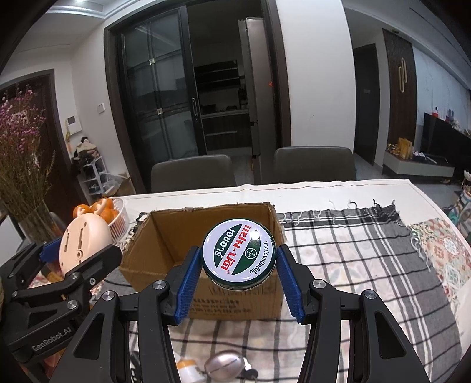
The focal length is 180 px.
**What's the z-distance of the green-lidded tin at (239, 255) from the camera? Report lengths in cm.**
about 11 cm

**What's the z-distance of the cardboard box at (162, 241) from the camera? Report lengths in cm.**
about 36 cm

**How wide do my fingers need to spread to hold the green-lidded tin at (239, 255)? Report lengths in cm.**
about 4 cm

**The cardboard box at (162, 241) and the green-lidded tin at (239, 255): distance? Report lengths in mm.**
about 303 mm

